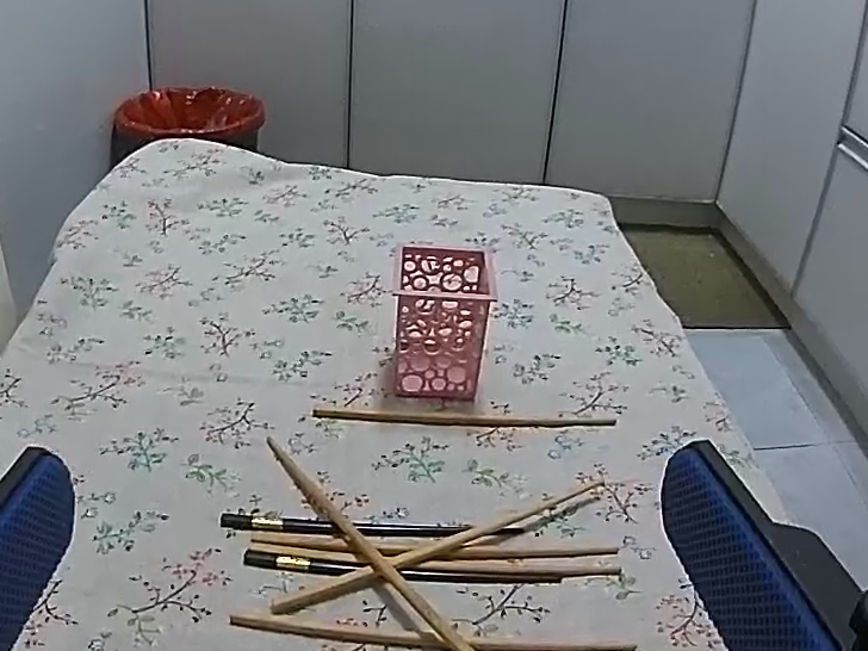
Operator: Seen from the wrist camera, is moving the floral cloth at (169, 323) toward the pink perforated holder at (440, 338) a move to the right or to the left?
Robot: Right.
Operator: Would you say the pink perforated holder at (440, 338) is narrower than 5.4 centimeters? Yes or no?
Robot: No.
